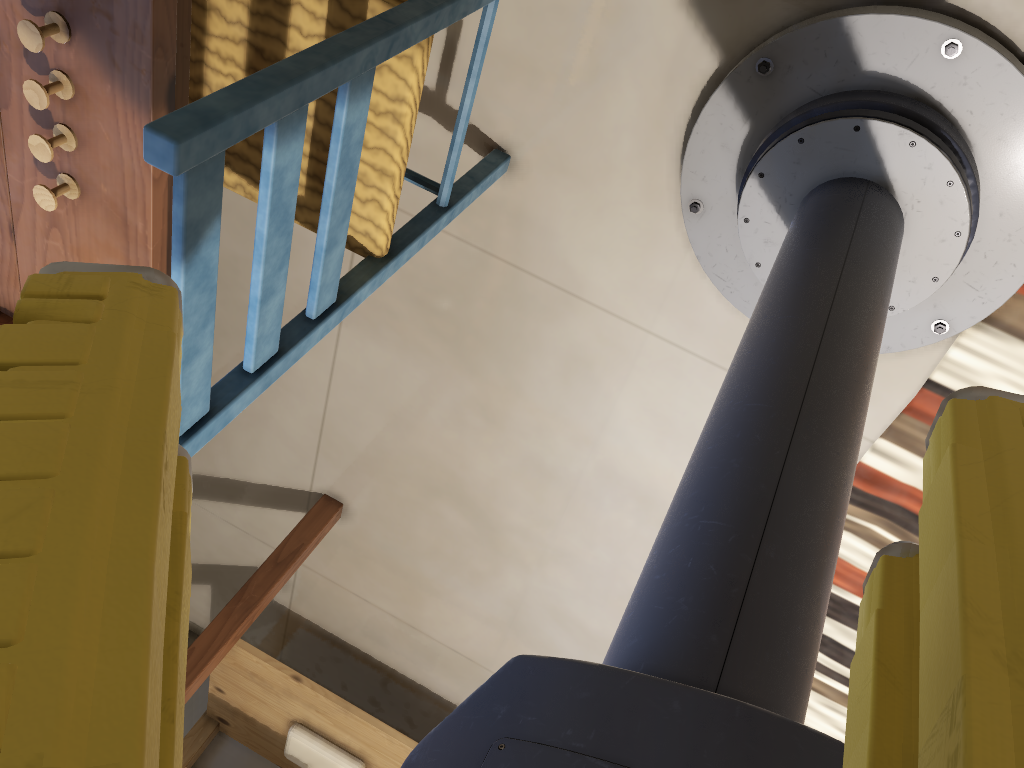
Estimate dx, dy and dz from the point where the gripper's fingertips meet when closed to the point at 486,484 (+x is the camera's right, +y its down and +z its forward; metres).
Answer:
(-0.064, 0.221, 1.983)

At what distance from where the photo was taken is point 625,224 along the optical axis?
1621 millimetres

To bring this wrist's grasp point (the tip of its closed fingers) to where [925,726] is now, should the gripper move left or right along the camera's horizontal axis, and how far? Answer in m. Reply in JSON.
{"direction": "right", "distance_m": 0.036}

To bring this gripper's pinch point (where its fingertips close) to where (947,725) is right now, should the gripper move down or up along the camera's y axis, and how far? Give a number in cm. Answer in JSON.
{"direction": "down", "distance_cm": 2.1}

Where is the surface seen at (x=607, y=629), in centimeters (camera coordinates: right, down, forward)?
(23.1, 59.4, 223.6)

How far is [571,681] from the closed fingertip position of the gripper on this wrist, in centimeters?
47.6

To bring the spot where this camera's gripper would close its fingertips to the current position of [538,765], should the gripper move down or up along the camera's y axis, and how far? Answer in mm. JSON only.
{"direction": "down", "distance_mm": 211}

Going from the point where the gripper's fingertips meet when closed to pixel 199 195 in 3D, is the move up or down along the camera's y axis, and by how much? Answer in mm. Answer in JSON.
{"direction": "up", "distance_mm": 175}

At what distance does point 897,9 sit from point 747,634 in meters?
0.981

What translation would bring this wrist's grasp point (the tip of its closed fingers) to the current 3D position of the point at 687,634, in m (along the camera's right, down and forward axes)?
(0.117, 0.164, 0.498)

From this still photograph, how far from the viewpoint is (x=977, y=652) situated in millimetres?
88

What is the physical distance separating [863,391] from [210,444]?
1.944 meters

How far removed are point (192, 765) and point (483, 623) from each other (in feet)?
3.642

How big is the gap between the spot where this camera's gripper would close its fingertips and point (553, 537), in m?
2.021

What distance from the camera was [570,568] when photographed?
2170 mm

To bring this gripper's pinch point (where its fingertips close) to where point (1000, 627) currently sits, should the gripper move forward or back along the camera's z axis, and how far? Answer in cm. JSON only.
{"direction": "back", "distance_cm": 5.5}

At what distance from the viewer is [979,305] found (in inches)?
55.17

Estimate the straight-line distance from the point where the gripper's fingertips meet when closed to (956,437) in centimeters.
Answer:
5.9

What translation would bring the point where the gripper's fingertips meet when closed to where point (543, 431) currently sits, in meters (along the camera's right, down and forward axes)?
(0.062, 0.091, 1.821)

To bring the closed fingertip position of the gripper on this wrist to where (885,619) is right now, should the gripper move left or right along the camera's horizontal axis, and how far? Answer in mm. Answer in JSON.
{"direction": "right", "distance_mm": 49}
